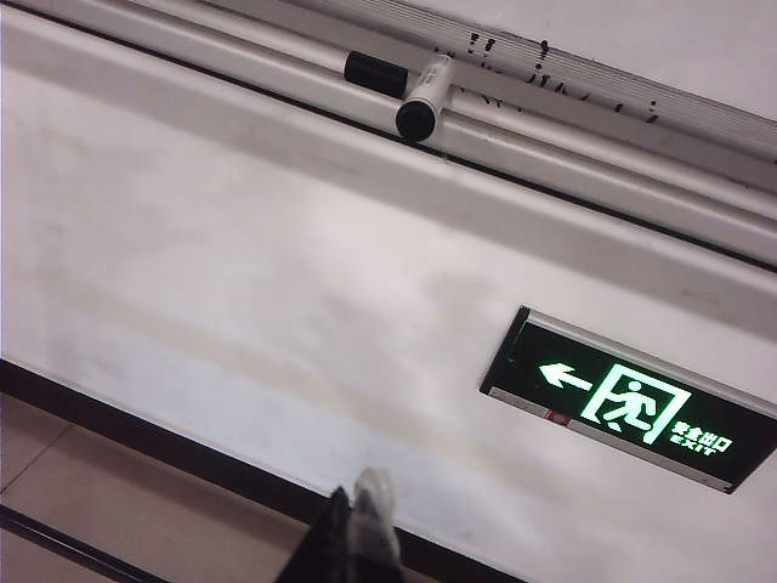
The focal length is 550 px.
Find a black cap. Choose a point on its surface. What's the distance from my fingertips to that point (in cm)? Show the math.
Where the fingertips would meet: at (343, 504), depth ≈ 9.6 cm
Black cap: at (408, 122), depth ≈ 23.4 cm
Forward = object depth - fingertip depth = 23.4 - 9.6 = 13.8 cm
Right of the fingertips ≈ 1.4 cm
Down from the fingertips ≈ -10.8 cm
Straight-line distance = √(forward² + right² + down²) = √(13.8² + 1.4² + (-10.8)²) = 17.6 cm
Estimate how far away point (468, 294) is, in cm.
55.8
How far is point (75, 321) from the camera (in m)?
0.784
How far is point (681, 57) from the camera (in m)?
0.276
